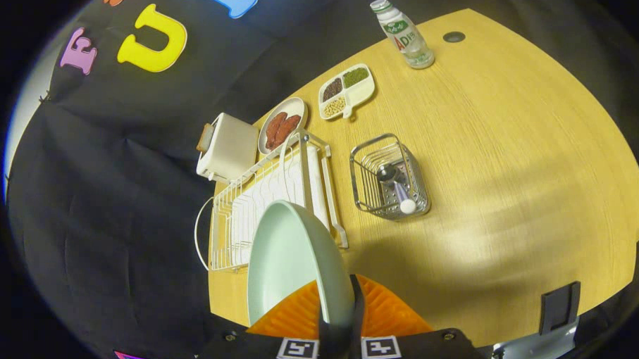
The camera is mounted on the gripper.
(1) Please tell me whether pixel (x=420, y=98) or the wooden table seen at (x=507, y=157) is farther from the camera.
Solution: pixel (x=420, y=98)
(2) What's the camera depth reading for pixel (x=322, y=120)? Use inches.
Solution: 21.5
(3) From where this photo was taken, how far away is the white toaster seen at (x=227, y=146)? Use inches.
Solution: 24.6
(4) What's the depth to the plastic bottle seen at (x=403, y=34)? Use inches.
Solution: 12.2
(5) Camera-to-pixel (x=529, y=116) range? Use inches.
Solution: 8.6
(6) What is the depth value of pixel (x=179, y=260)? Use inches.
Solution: 35.2
